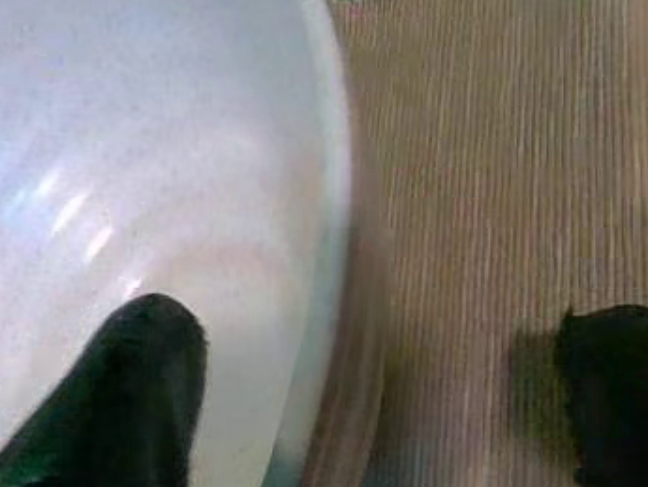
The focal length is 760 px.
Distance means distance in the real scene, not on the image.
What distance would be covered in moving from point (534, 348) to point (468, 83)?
5.4 centimetres

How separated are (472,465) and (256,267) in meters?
0.059

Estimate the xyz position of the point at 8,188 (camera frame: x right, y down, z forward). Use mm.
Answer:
(-75, -13, 182)

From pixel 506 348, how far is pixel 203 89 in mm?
80

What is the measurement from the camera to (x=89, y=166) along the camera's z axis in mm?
177

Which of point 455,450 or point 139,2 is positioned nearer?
point 455,450

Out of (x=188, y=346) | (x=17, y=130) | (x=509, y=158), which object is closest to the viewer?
(x=188, y=346)

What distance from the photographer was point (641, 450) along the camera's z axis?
0.252 feet

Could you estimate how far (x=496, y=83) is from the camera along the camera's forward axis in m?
0.137

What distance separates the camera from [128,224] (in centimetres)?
17.5

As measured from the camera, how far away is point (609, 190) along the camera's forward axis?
0.116 m

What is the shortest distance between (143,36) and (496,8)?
0.230 feet

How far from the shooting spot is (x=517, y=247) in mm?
120

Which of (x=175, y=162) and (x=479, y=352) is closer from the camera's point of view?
(x=479, y=352)

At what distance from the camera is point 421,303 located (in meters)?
0.126

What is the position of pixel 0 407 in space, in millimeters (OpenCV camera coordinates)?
(-78, 39, 182)

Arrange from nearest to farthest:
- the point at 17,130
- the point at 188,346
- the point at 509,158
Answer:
1. the point at 188,346
2. the point at 509,158
3. the point at 17,130

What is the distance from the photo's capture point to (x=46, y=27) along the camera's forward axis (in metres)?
0.166

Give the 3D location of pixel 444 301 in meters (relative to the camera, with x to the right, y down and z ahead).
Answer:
(0.020, 0.010, 0.123)

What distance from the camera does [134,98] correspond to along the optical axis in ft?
0.543

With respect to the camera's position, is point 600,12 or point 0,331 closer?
point 600,12

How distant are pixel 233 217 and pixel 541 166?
0.062 m
